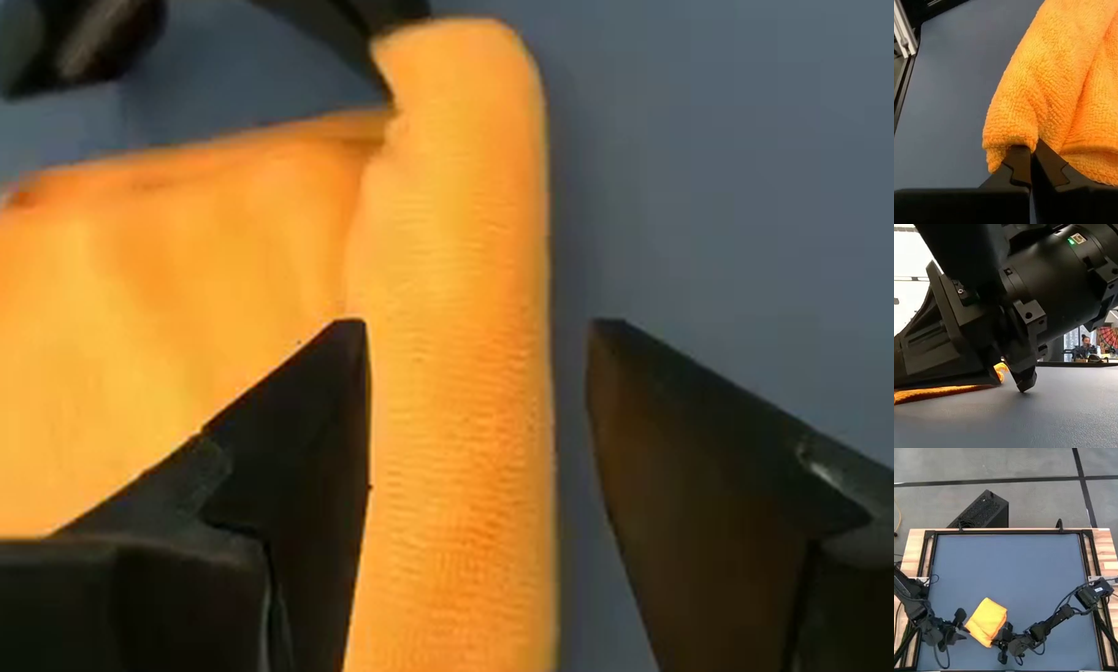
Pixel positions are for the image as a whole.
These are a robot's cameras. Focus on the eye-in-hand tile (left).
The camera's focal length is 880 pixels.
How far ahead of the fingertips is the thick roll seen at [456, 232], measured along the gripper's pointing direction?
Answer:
8.3 centimeters forward.
